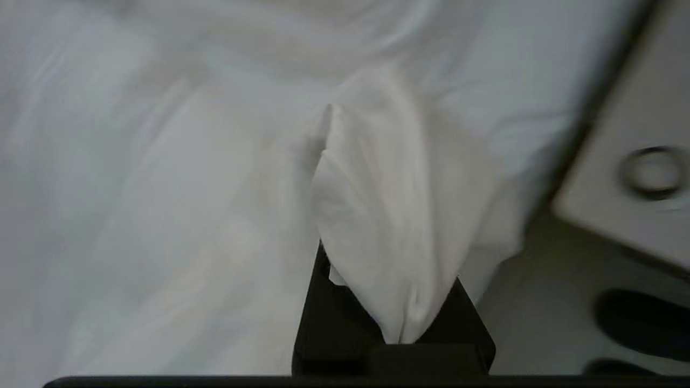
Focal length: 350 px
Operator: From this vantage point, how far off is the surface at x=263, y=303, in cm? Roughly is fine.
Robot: 36 centimetres
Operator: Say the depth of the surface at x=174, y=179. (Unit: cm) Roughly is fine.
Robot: 41 centimetres
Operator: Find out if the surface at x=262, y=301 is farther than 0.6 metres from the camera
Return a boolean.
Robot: False
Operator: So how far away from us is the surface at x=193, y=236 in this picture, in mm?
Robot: 391 millimetres
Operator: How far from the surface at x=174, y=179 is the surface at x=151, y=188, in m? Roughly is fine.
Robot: 0.03 metres
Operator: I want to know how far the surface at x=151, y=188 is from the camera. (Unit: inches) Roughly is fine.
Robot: 16 inches
